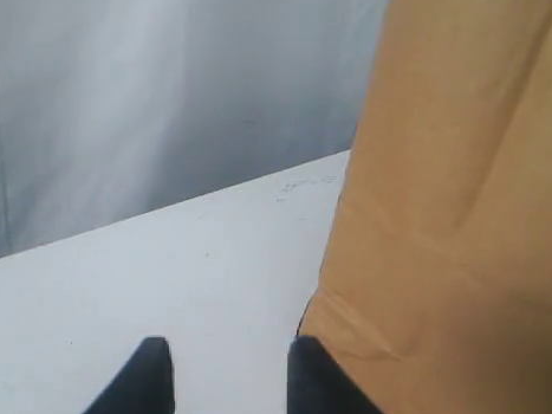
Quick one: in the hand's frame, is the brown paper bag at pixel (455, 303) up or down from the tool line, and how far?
5.3 centimetres down

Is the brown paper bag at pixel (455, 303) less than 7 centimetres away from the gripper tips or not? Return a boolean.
false

